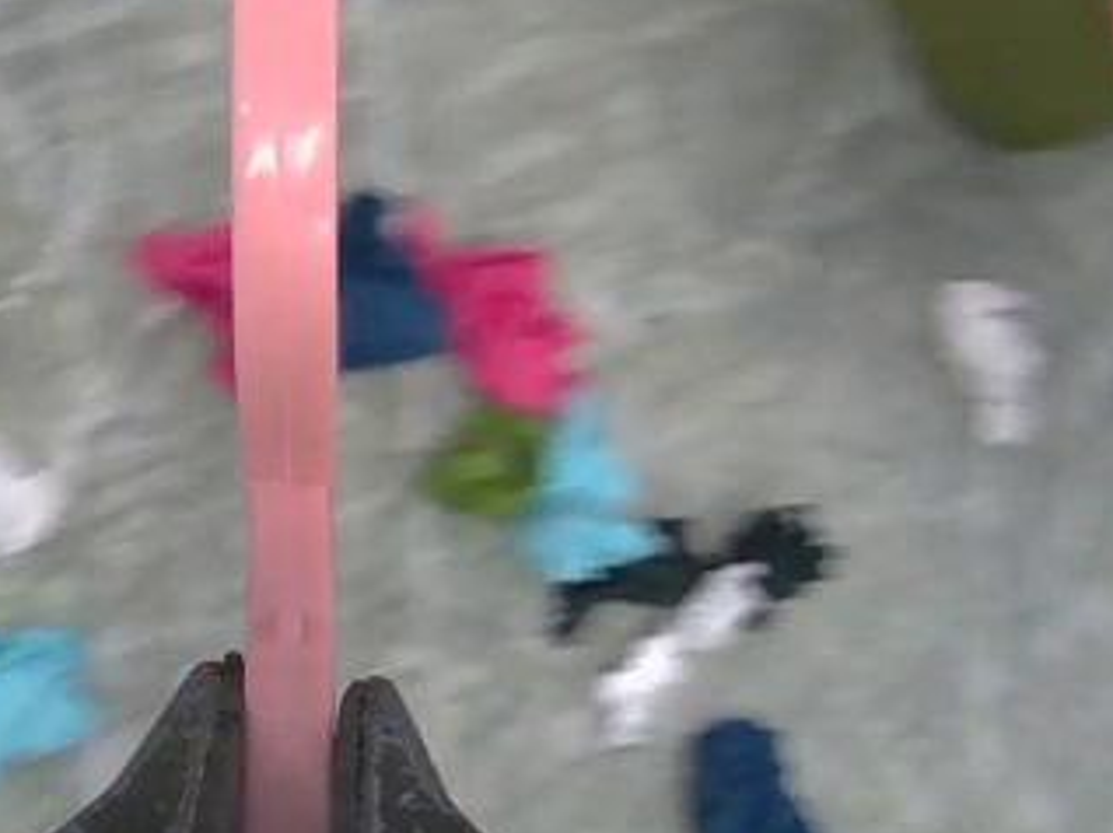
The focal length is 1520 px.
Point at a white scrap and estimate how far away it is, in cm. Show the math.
Location: (978, 306)
Endpoints: (974, 281), (1015, 444)
Apparent span = √((1015 - 974)² + (444 - 281)²) = 168 px
Real span ≈ 6.3 cm
Distance from the camera = focal length × real span / apparent span = 1520 × 6.3 / 168 = 57.0 cm
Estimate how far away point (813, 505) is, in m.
0.528
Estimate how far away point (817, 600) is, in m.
0.523
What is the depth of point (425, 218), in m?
0.481
